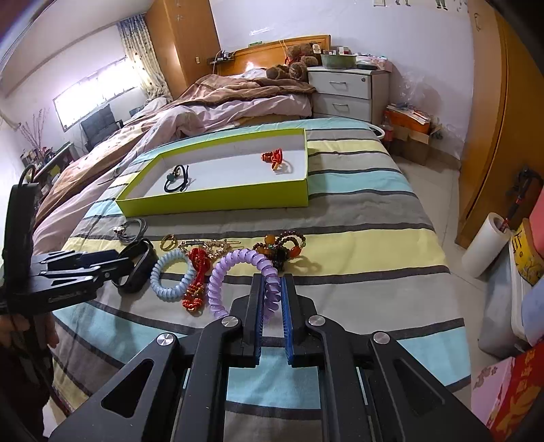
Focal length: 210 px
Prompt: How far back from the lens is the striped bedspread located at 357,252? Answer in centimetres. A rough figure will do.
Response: 17 centimetres.

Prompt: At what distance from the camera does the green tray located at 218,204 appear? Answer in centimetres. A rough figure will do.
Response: 23 centimetres.

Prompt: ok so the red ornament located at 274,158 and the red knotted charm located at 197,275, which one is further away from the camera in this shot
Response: The red ornament.

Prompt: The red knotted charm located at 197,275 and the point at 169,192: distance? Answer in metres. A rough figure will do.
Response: 0.18 metres.

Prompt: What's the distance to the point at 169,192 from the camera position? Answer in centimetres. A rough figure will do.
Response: 29 centimetres.

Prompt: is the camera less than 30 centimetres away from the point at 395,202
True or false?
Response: True.

